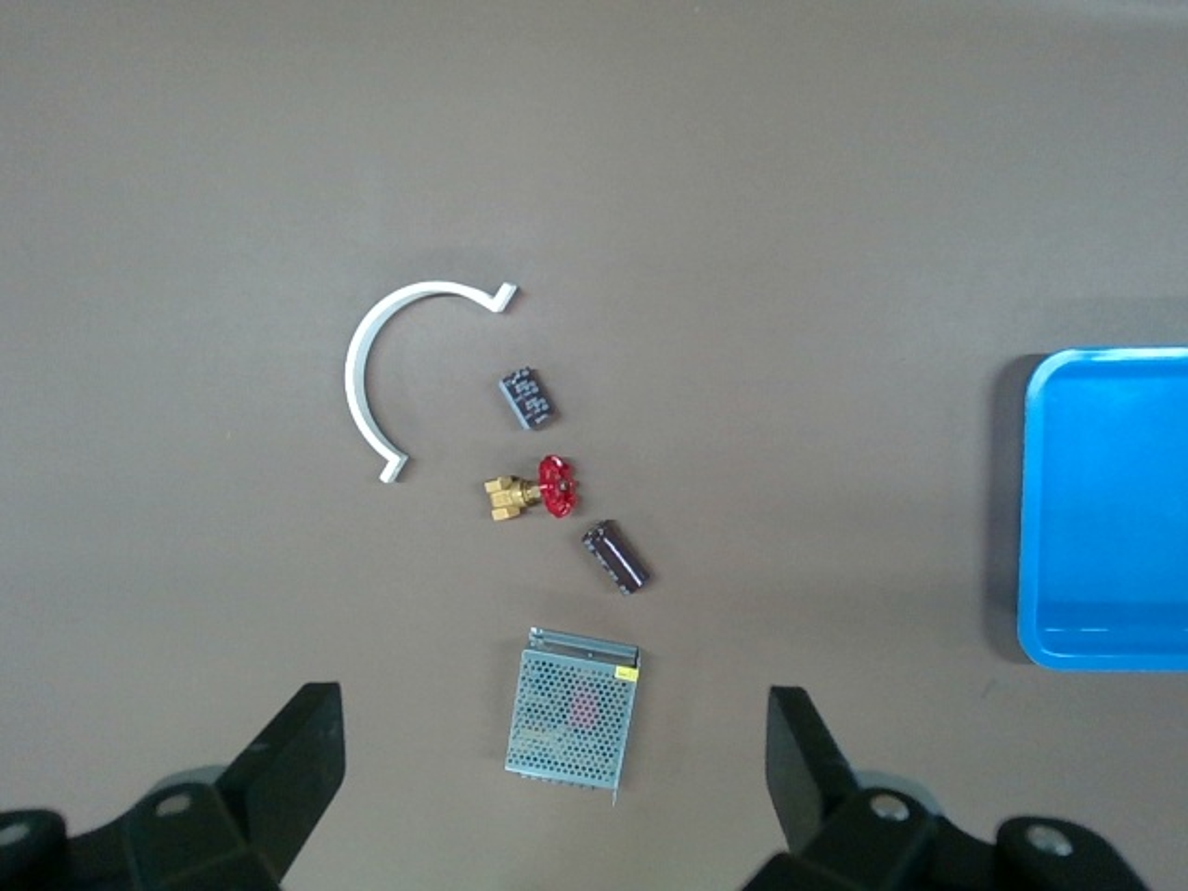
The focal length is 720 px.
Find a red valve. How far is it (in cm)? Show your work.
Pixel: (559, 487)
Endpoints: (557, 457), (557, 516)
Apparent size = 516 − 457 = 59 px
True size ≈ 4.8 cm
Depth = focal length × true size ÷ apparent size = 720 × 4.8 ÷ 59 = 58.6 cm
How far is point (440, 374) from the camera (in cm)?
62.5
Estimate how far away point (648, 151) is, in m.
0.599
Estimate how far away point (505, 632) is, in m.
0.642
